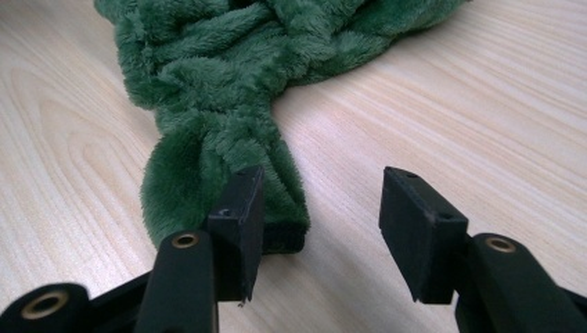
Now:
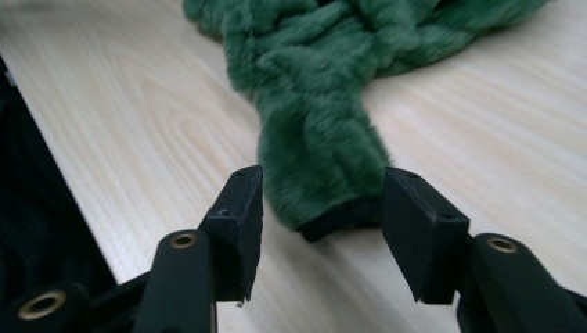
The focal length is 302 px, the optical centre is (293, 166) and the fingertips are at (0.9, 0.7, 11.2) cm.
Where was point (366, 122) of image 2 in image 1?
[269, 141]
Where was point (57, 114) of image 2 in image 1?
out of view
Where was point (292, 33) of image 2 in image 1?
[196, 42]
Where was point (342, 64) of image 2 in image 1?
[248, 76]
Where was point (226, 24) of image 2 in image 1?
[118, 33]
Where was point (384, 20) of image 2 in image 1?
[296, 28]
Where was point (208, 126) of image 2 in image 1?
[112, 150]
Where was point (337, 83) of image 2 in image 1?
[243, 97]
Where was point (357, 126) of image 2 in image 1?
[258, 147]
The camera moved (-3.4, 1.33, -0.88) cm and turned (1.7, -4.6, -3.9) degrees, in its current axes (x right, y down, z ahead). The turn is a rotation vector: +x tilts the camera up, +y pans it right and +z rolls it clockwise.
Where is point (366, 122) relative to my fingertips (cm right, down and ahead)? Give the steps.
Match in image 1: (269, 141)
Lens distortion: small
Corrected for the turn = (269, 141) rotated by (-1.7, 4.6, 3.9) degrees = (295, 149)
Shift in x = 295 - 366 = -71 px
Pixels from centre = 295 - 293 = 2 px
Depth = (focal length · move right - pixels from centre · move ahead) / shift = (302 · (-3.4) - 2 · (-0.88)) / (-71) = (-1026.8 - (-1.76)) / (-71) = -1025.04 / (-71) = 14.4 cm
Right of the camera = (x - centre x) · depth / focal length = (366 - 293) · 14.4 / 302 = 3.5 cm
Down from the camera = (y - centre y) · depth / focal length = (122 - 166) · 14.4 / 302 = -2.1 cm
From the fingertips = (right, down, depth) - fingertips = (3.5, -2.1, 14.4) - (0.9, 0.7, 11.2) = (2.6, -2.8, 3.2) cm
Between the fingers? no
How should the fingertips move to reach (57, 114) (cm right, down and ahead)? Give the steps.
Match in image 1: out of view, so can't triangulate
Depth by eye ≈ 19.7 cm
Right of the camera = (x - centre x) · depth / focal length = (57 - 293) · 19.7 / 302 = -15.4 cm
Down from the camera = (y - centre y) · depth / focal length = (114 - 166) · 19.7 / 302 = -3.4 cm
From the fingertips = (right, down, depth) - fingertips = (-15.4, -3.4, 19.7) - (0.9, 0.7, 11.2) = (-16.3, -4.1, 8.5) cm
Between the fingers? no
